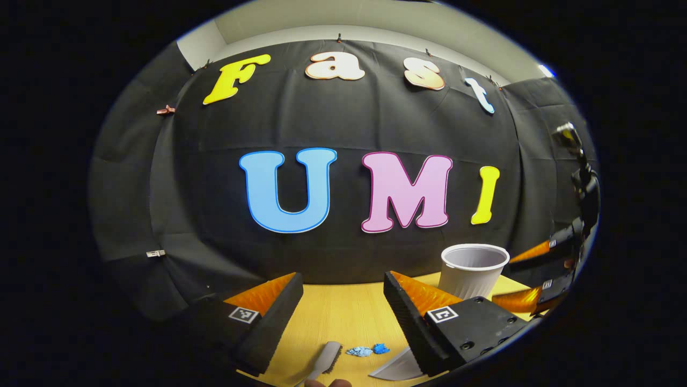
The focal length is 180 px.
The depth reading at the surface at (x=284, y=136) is 44.6cm.
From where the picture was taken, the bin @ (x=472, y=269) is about 28.8cm away.
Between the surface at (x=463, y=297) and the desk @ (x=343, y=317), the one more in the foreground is the surface at (x=463, y=297).
